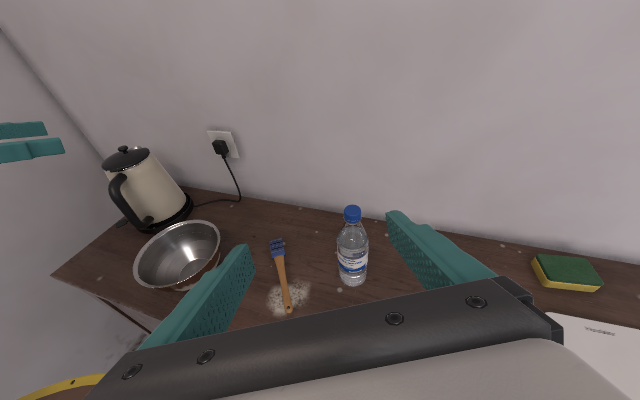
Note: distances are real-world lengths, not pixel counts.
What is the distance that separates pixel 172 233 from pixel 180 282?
0.180 m

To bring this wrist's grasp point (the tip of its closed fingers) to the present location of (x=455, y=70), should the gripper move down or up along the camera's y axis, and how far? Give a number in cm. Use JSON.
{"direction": "up", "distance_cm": 25.5}

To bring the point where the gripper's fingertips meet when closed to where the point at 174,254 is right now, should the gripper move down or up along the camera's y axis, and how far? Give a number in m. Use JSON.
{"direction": "down", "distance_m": 0.110}

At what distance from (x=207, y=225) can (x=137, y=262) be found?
6.42 inches

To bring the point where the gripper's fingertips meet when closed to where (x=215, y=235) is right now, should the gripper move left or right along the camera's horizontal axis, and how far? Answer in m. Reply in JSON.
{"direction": "left", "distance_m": 0.266}

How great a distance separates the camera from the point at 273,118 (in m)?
0.605

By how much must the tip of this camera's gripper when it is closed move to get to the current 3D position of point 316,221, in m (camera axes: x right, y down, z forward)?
(-0.010, 0.032, 0.539)

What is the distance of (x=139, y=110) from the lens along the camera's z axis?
743 mm

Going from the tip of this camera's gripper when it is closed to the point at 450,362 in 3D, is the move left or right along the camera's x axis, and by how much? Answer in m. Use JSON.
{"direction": "right", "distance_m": 0.026}

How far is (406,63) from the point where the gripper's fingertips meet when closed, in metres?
0.407

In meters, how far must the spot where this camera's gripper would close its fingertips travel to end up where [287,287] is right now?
0.422

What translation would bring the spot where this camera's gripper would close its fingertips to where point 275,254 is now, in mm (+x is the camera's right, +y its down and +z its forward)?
(-114, 109, 449)

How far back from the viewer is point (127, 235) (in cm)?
75.0

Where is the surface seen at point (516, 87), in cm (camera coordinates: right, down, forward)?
(32.9, -18.9, 40.9)

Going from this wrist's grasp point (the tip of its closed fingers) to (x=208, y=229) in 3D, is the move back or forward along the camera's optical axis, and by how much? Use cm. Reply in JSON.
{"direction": "forward", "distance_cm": 45.0}

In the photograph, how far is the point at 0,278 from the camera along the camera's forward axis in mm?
782

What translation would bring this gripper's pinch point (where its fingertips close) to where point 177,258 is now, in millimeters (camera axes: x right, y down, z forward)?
(-372, 121, 455)

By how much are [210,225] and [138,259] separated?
0.166 m

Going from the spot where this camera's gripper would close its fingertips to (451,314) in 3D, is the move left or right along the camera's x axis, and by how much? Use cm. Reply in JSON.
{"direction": "right", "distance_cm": 3.3}

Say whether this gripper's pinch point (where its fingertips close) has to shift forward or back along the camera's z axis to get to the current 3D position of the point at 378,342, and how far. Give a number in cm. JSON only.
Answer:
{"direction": "back", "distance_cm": 12.7}
